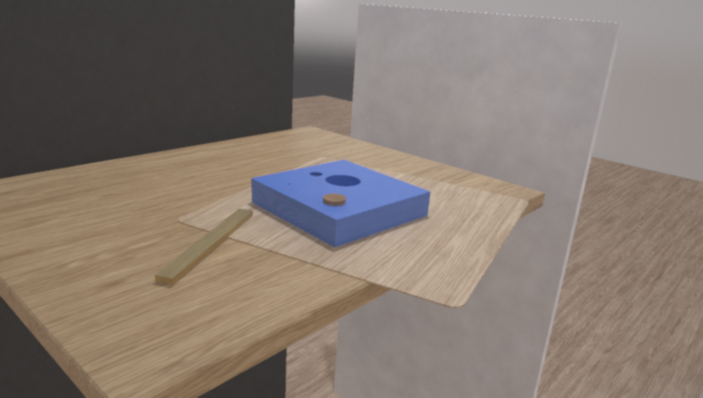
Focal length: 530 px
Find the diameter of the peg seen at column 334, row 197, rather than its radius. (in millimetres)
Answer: ~31 mm
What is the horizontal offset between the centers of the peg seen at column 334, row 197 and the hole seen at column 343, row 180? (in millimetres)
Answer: ~94 mm
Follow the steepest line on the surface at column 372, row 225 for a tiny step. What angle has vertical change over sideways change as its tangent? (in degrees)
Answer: ~90 deg
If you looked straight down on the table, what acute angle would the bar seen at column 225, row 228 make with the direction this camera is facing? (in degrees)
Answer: ~13 deg
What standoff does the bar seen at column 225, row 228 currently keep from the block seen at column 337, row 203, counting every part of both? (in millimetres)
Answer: ~27 mm
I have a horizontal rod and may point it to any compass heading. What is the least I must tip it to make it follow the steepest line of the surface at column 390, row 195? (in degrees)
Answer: ~0 deg
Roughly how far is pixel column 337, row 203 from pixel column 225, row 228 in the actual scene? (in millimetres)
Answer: ~151 mm
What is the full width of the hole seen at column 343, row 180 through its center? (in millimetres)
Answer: ~55 mm
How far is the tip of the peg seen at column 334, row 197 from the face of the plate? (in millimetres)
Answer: ~7 mm
